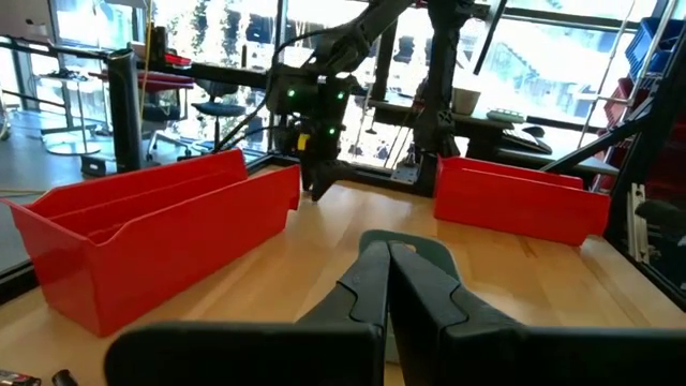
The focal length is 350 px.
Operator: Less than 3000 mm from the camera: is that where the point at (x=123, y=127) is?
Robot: yep
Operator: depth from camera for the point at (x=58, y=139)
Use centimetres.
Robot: 353.7 cm.
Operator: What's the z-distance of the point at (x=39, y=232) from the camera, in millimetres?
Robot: That's 280 mm.
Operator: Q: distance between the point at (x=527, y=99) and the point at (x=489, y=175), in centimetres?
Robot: Roughly 285.7 cm in a straight line.
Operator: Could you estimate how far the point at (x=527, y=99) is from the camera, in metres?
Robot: Roughly 3.008 m.
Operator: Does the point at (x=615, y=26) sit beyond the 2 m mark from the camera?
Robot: yep
